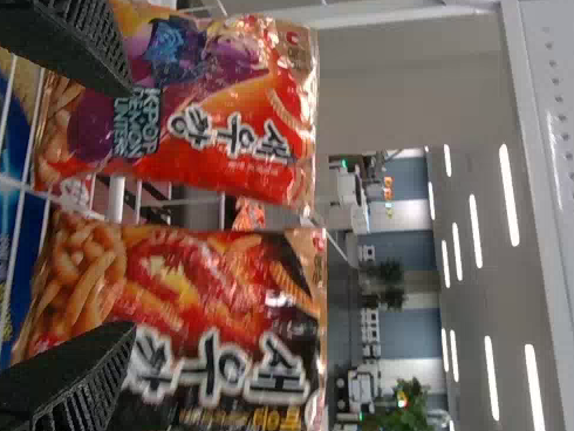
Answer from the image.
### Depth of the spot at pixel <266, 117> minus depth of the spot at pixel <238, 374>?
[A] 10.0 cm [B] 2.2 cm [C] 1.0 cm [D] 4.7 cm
[D] 4.7 cm

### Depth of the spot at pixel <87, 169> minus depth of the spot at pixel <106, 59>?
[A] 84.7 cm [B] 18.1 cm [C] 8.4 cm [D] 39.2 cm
[B] 18.1 cm

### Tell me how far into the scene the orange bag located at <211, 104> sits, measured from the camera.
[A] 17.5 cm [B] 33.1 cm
[B] 33.1 cm

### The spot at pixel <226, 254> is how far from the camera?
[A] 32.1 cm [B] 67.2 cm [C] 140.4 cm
[A] 32.1 cm

